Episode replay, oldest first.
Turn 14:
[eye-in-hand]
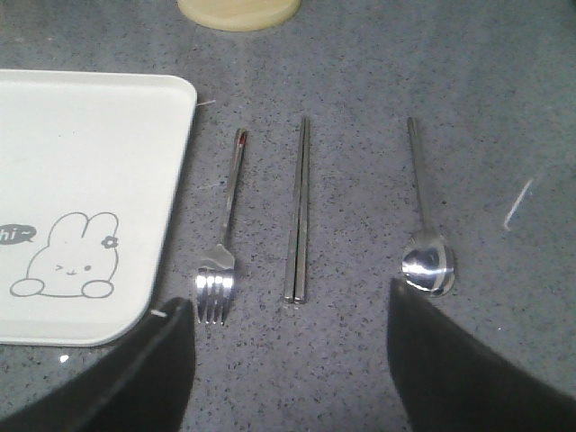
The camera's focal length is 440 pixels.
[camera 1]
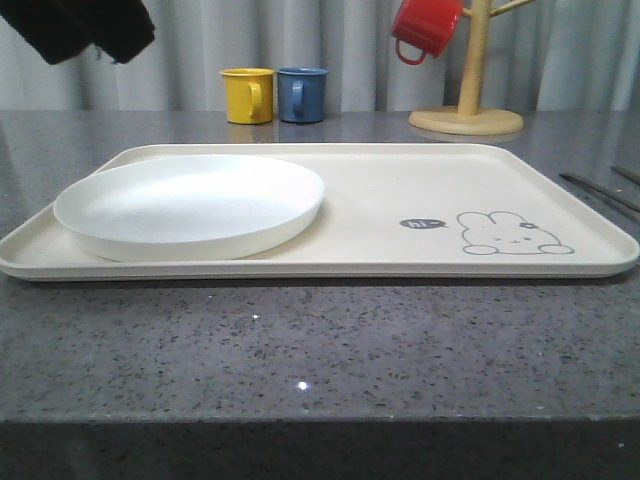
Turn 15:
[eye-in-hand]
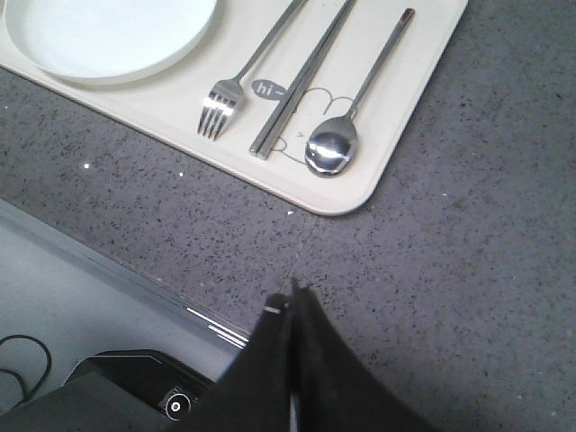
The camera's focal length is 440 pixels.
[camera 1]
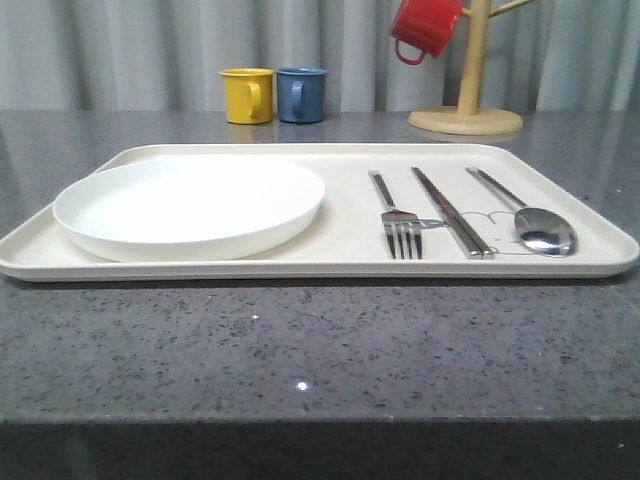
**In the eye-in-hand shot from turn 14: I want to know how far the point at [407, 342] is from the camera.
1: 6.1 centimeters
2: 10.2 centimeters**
2

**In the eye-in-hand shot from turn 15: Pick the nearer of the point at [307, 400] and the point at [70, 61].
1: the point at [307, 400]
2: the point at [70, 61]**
1

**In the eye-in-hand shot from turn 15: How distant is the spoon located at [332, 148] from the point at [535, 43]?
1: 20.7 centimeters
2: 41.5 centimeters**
1

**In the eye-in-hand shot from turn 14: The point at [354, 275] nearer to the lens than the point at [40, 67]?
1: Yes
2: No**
1

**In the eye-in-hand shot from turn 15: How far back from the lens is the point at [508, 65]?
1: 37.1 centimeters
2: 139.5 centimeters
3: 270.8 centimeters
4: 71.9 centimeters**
1

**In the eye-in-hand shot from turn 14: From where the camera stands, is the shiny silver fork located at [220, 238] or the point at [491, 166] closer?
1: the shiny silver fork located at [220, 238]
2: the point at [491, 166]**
1

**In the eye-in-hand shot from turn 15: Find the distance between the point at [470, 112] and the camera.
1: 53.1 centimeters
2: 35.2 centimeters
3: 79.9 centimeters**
2

